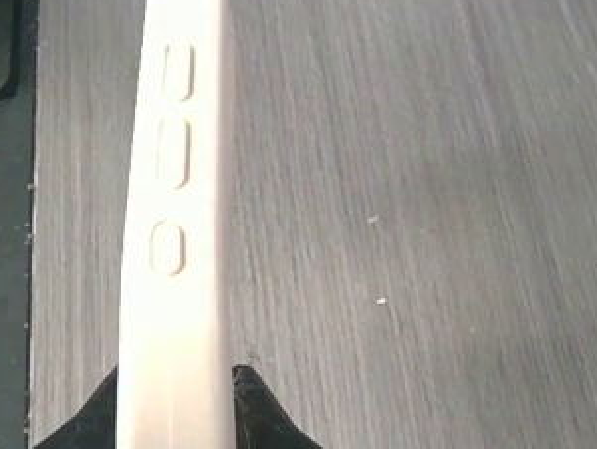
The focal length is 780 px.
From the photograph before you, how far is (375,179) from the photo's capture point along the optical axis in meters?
0.324

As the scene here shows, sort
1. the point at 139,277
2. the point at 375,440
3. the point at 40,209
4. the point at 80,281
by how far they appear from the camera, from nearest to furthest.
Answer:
1. the point at 139,277
2. the point at 375,440
3. the point at 80,281
4. the point at 40,209

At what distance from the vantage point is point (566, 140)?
0.986 feet

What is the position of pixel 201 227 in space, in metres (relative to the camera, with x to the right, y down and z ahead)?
(-0.011, 0.000, 0.088)

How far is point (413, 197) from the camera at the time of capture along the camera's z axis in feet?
1.031

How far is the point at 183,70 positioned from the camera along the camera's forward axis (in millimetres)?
101

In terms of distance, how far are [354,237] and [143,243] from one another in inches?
9.25

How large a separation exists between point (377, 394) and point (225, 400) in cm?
21.8

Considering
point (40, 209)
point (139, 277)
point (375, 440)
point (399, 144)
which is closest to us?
point (139, 277)

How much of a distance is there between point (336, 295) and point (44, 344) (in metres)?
0.146

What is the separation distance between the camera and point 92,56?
417 mm

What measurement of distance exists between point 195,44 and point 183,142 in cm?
1.7

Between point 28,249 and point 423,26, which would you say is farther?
point 28,249

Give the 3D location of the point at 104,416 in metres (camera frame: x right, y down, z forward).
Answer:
(-0.027, 0.027, 0.106)

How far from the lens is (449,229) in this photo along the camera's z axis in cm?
30.4

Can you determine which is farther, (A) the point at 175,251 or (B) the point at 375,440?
(B) the point at 375,440

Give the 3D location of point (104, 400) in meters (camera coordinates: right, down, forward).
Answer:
(-0.029, 0.027, 0.114)

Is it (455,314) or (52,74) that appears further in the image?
(52,74)

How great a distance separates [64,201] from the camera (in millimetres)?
385

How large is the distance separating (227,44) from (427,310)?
0.203 metres

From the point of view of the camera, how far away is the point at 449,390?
28.1 centimetres

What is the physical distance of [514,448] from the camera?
26.5 cm
